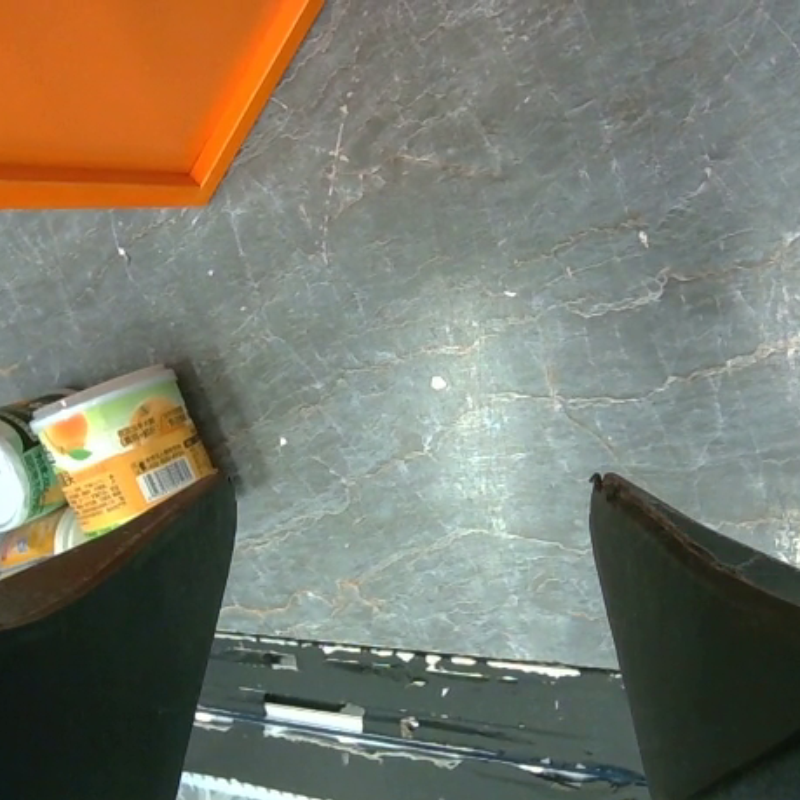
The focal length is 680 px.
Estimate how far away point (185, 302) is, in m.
0.367
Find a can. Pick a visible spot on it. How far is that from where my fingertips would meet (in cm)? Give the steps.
Where the fingertips would meet: at (409, 497), depth ≈ 14.9 cm
Can: at (122, 443), depth ≈ 32.7 cm
Ahead = object depth - fingertip depth = 32.7 - 14.9 = 17.8 cm
Right of the fingertips ≈ -14.1 cm
Down from the fingertips ≈ -0.6 cm
Total distance = √(ahead² + right² + down²) = √(17.8² + (-14.1)² + (-0.6)²) = 22.7 cm
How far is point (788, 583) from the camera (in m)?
0.087
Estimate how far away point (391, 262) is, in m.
0.316
